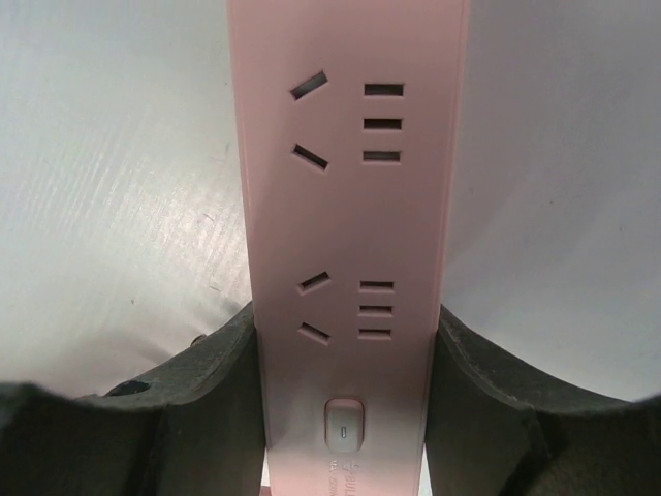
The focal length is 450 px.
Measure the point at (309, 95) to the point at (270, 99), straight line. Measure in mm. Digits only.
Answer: 8
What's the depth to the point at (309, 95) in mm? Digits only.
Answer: 88
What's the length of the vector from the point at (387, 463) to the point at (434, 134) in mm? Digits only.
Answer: 91
